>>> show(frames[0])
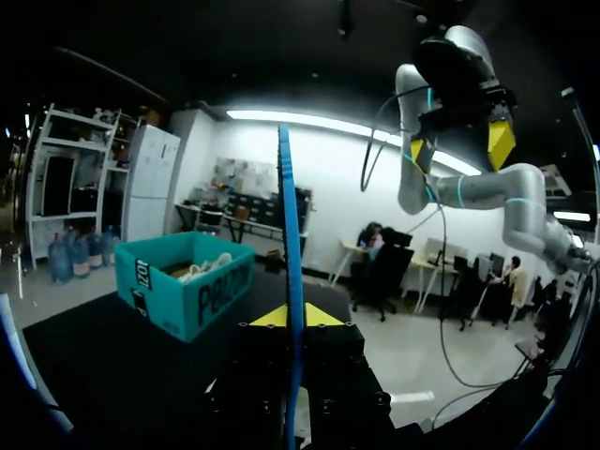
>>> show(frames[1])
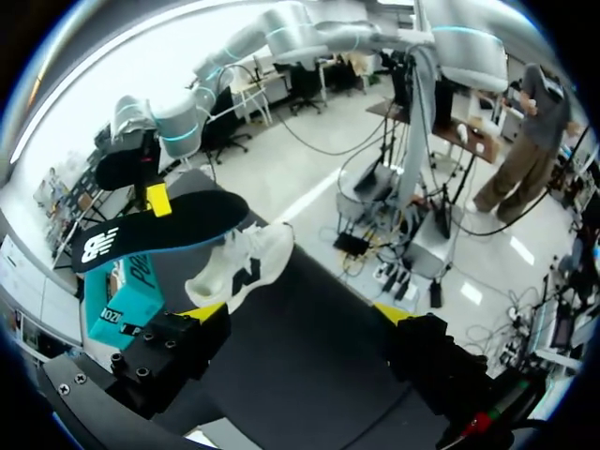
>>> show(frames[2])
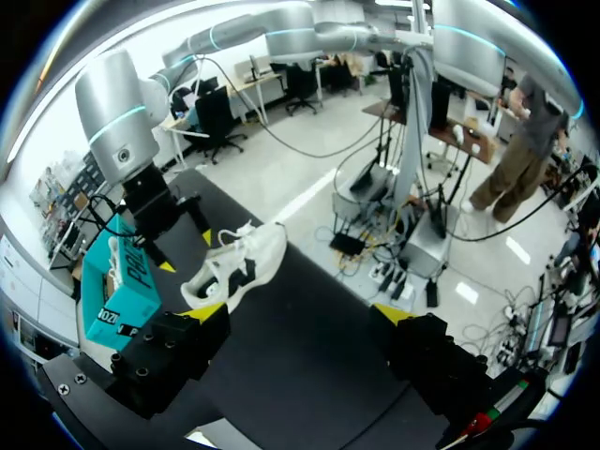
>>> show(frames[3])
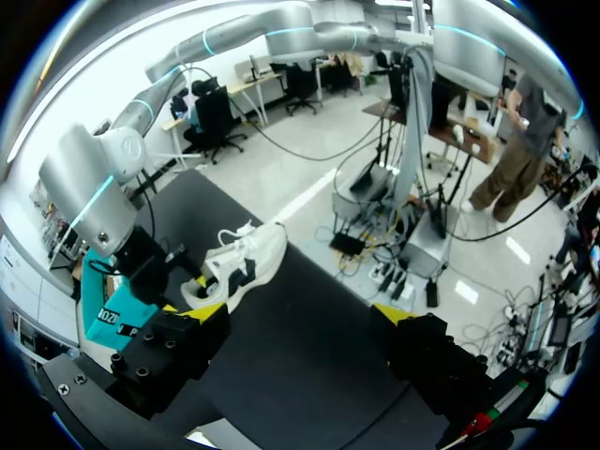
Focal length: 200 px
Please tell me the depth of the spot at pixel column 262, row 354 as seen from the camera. ~1 ft
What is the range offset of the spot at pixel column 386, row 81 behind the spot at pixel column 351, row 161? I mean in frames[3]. ~7 ft
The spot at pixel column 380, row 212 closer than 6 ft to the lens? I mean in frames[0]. no
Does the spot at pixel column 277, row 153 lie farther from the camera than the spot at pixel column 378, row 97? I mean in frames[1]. no
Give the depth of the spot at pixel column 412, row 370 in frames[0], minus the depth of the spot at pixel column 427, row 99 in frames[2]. 2 ft
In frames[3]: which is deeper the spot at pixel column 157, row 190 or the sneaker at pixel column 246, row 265 the spot at pixel column 157, row 190
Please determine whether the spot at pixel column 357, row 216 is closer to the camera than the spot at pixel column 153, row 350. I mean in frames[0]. no
